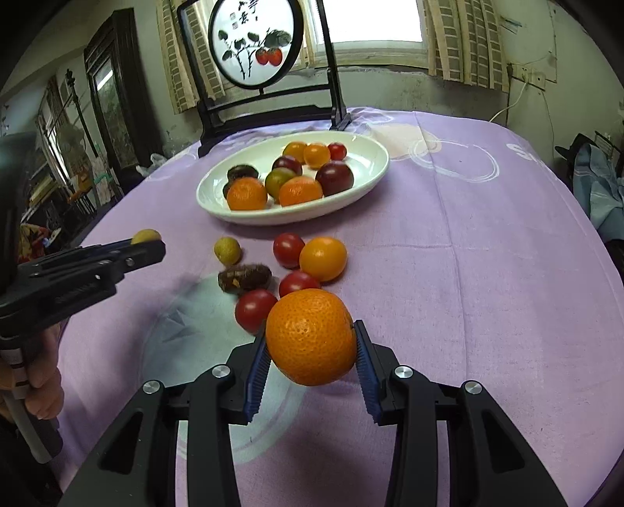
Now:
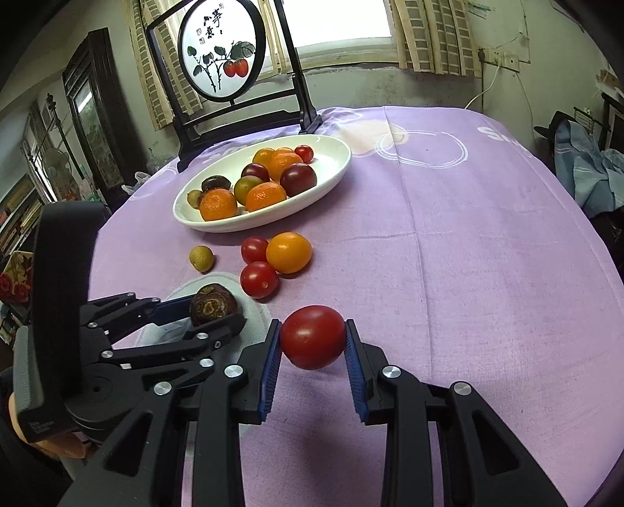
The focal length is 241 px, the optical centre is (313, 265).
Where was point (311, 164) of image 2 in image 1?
[346, 163]
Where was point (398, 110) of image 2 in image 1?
[428, 117]
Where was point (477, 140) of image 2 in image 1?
[506, 157]
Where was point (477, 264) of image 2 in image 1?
[509, 283]
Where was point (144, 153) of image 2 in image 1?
[161, 136]
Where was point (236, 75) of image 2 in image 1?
[269, 63]
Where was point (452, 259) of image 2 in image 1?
[487, 276]
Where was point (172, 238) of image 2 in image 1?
[192, 226]
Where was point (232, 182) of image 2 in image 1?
[261, 173]
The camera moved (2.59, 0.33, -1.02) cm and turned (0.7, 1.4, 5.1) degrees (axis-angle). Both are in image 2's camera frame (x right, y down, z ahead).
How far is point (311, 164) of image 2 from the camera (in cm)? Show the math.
Same point in image 1: (346, 163)
Lens distortion: too large to triangulate
Estimated depth ≈ 33.3 cm
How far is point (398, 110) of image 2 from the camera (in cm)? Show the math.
Same point in image 1: (428, 117)
Lens distortion: too large to triangulate
Estimated depth ≈ 44.3 cm
